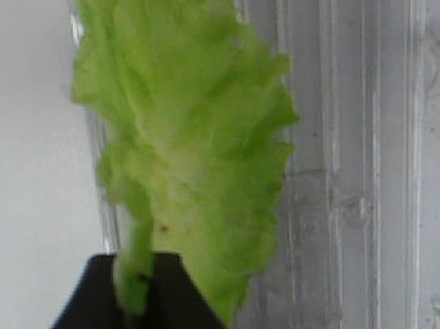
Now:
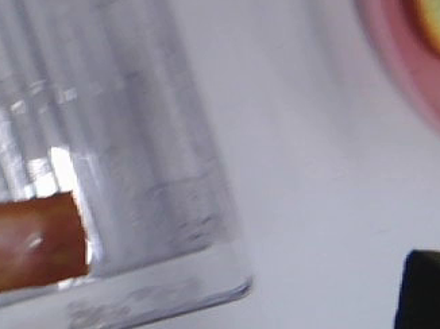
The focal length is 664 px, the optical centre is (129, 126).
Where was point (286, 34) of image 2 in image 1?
out of view
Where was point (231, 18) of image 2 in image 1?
out of view
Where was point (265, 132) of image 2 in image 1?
out of view
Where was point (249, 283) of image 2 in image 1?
out of view
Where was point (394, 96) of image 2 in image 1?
out of view
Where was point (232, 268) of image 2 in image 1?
out of view
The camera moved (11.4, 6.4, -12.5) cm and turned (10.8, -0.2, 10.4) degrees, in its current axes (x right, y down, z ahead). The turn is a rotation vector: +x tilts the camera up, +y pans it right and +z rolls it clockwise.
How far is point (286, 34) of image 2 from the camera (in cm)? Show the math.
Match in image 1: out of view, so can't triangulate
Depth ≈ 31.3 cm
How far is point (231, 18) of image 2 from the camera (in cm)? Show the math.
Match in image 1: out of view, so can't triangulate
Depth ≈ 31.3 cm
